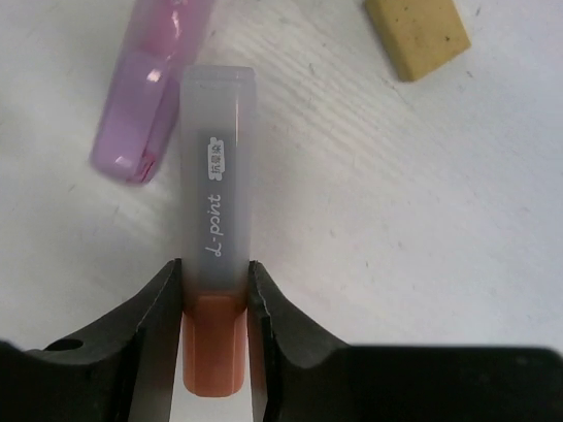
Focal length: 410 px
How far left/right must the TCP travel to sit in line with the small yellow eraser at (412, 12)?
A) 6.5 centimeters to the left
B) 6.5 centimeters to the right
B) 6.5 centimeters to the right

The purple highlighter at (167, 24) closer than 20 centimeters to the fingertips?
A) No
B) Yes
B) Yes

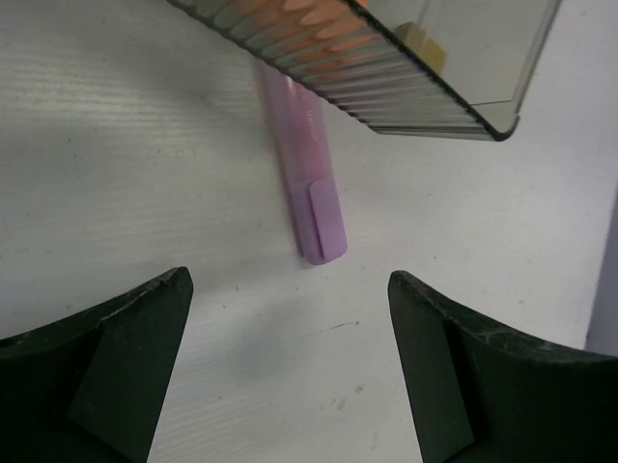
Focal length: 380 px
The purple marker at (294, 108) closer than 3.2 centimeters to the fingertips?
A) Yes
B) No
B) No

